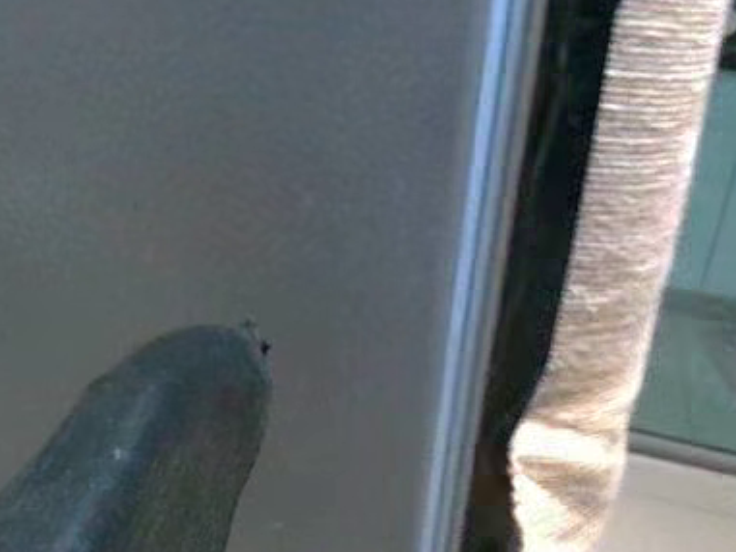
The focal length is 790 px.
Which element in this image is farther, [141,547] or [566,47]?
[566,47]

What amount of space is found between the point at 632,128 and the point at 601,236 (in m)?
0.02

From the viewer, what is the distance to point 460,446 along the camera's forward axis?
0.605 feet

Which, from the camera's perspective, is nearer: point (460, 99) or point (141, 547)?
point (141, 547)

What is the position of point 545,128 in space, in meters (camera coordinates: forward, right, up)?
(0.148, 0.034, 0.028)

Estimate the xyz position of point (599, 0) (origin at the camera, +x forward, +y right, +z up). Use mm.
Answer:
(135, 41, 49)

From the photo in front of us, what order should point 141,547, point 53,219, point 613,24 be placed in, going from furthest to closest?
point 53,219 > point 613,24 > point 141,547

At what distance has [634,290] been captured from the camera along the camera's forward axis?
0.538 ft

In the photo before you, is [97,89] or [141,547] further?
[97,89]

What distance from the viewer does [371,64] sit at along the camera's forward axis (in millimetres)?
156

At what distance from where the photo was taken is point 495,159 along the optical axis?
0.508ft

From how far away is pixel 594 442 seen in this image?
18.2 cm

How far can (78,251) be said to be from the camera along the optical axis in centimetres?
19.3

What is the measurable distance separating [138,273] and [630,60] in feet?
0.39

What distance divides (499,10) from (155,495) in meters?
0.11

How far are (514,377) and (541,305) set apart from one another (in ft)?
0.06

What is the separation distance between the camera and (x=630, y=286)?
0.535ft

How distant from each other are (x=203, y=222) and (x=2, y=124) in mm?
50

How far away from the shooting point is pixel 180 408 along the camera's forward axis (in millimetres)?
76

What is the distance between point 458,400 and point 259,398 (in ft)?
0.29

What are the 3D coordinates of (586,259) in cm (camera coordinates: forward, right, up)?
(15.8, 4.5, 0.3)

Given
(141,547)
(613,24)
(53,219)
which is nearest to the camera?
(141,547)

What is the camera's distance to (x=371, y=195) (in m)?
0.17
